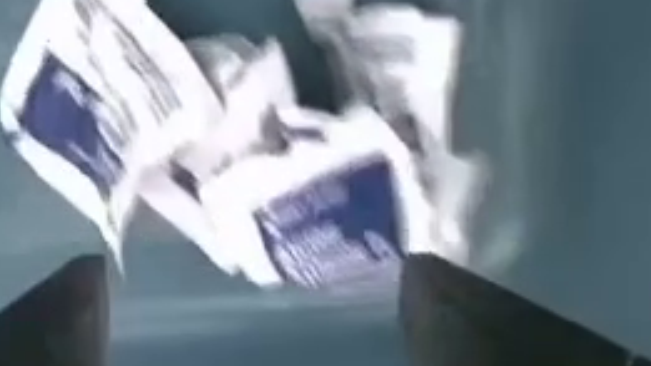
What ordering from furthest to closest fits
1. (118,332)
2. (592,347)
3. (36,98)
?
(118,332) → (36,98) → (592,347)

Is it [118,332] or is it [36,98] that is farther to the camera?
[118,332]

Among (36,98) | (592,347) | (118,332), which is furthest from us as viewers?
(118,332)

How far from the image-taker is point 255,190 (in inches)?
5.85

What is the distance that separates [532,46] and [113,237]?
9.3 cm

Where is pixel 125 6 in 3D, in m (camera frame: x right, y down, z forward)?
(-0.037, -0.033, 0.144)

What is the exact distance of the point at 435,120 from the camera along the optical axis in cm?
17.5

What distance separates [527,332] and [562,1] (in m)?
0.100

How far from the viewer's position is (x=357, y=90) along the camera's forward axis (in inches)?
6.57

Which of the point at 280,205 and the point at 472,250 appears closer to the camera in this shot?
the point at 280,205

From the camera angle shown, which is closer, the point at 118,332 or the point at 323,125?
the point at 323,125

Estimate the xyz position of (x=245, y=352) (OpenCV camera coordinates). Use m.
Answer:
(-0.019, 0.040, 0.191)

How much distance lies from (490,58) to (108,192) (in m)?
0.083

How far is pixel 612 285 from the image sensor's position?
0.172 meters

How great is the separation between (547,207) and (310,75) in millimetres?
60

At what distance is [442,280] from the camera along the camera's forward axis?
0.326 feet

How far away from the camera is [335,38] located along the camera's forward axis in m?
0.164

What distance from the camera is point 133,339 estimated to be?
190mm

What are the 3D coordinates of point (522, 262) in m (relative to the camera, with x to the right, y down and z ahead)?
(0.043, 0.018, 0.195)

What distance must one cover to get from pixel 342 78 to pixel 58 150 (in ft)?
0.192

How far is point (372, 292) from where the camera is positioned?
0.639 ft

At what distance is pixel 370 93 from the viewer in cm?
16.8

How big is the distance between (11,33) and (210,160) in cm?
4.9
